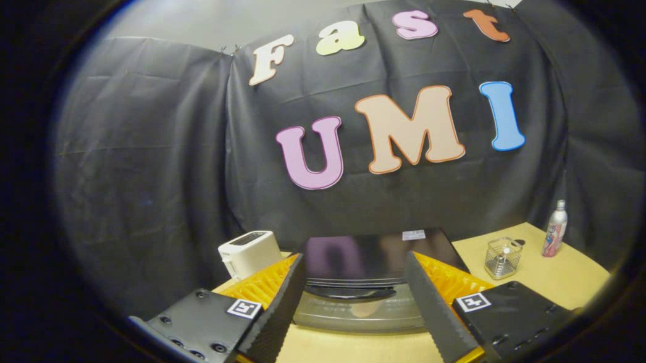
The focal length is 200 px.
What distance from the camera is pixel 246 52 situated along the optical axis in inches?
36.77

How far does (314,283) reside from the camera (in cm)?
28.4

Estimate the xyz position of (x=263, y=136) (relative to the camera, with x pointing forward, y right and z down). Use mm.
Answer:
(881, -278, -230)

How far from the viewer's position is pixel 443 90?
0.552 meters

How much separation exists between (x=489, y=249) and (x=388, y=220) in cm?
38.3

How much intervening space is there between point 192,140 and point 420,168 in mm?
1001

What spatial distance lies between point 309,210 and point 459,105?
74.0 centimetres

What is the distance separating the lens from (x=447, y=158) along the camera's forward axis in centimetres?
58.6

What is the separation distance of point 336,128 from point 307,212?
403mm

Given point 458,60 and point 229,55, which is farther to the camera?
point 229,55

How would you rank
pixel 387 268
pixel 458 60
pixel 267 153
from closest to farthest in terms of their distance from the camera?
pixel 387 268 < pixel 458 60 < pixel 267 153

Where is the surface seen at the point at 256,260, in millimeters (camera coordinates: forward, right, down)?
(571, -217, 281)

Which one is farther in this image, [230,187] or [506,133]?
[230,187]

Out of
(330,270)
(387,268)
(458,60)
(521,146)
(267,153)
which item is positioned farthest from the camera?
(267,153)

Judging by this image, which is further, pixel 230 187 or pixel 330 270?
pixel 230 187

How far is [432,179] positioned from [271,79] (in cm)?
88.1

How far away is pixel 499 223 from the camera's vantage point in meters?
0.523

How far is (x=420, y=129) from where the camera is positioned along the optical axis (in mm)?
608

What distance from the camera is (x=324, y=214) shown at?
79.8 cm

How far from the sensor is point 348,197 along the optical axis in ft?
2.459

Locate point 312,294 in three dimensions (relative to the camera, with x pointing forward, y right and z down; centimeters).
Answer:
(25.5, -2.3, 18.9)

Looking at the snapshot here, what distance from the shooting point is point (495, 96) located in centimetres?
46.8

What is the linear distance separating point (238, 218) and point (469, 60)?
4.299ft
